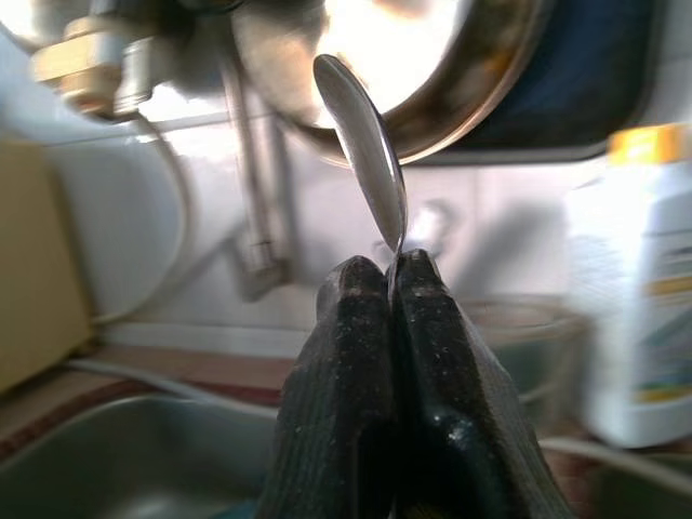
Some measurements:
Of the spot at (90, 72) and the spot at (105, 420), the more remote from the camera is the spot at (105, 420).
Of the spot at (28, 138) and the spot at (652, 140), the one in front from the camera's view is the spot at (652, 140).
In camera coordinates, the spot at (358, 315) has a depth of 7.1 centimeters.
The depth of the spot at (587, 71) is 30.1 centimeters.
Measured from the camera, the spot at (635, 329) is 29.0 centimeters away.
